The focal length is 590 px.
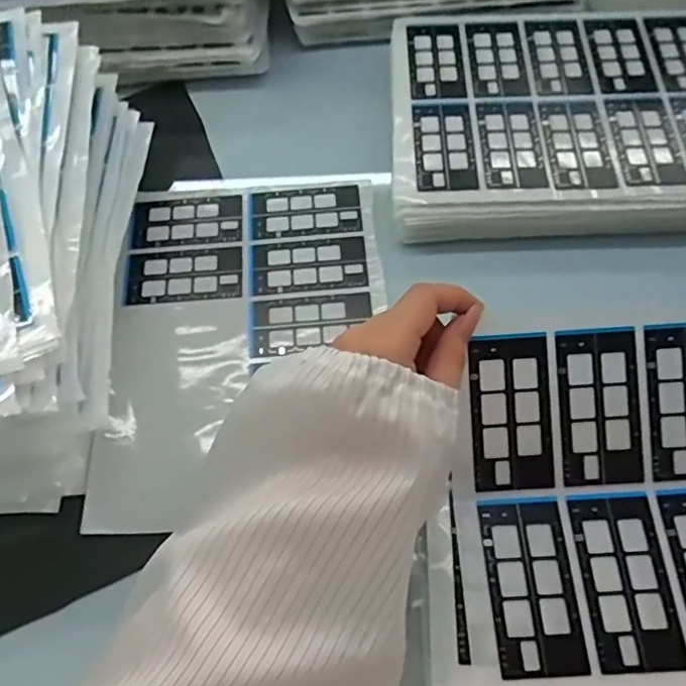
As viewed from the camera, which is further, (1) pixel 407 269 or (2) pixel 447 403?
(1) pixel 407 269

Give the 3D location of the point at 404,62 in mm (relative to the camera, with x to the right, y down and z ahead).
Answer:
(52, -239, 500)

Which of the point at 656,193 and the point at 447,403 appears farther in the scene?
the point at 656,193

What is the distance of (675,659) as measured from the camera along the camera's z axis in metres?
0.301

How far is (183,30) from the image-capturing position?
0.508m

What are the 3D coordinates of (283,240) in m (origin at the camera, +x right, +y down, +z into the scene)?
(-0.046, -0.080, 0.460)

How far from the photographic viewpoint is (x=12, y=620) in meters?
0.349

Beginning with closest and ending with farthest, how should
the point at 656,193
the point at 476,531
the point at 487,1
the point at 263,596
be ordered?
the point at 263,596 → the point at 476,531 → the point at 656,193 → the point at 487,1

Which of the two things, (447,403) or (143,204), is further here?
(143,204)

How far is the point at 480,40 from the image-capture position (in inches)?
19.83

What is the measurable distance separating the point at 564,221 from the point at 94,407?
0.348 metres

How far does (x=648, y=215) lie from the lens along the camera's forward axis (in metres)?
0.430

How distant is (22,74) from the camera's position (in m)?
0.384

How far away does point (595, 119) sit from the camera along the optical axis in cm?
45.6

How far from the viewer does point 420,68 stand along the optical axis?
0.495m

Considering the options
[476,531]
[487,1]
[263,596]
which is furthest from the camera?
[487,1]

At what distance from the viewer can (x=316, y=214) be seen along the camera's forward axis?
46.8cm

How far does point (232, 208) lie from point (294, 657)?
33.3cm

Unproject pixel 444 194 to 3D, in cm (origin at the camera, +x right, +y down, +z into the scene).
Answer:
(7.4, -10.9, 43.0)

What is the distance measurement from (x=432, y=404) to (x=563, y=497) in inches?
4.39

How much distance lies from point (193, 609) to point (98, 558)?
0.112 m

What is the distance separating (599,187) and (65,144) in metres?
0.369

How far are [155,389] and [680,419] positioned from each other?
34.8cm
